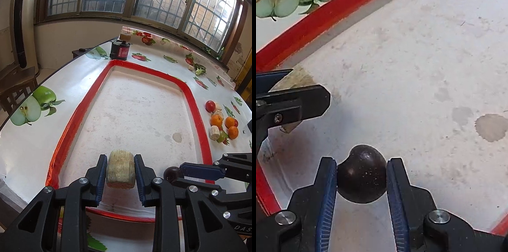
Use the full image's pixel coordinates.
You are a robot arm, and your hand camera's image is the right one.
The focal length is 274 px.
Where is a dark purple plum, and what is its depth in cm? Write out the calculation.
Position in the image: (361, 178)
Edges: (361, 145), (361, 204)
Apparent span = 204 - 145 = 59 px
Physical span ≈ 2.8 cm
Distance from the camera = focal length · physical span / apparent span = 274 · 2.8 / 59 = 13.0 cm
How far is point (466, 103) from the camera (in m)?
0.17
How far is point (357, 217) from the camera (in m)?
0.14
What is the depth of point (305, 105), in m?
0.15
